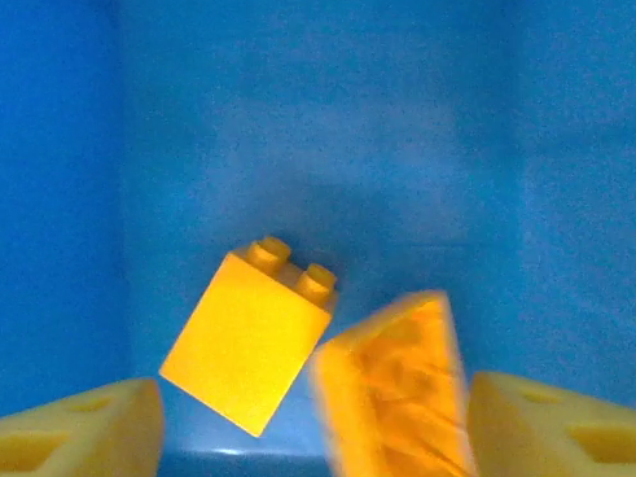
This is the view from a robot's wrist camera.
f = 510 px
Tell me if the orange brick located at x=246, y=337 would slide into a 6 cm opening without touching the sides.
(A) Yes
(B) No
A
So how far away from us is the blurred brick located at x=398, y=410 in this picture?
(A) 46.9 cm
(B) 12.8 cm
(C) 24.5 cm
B
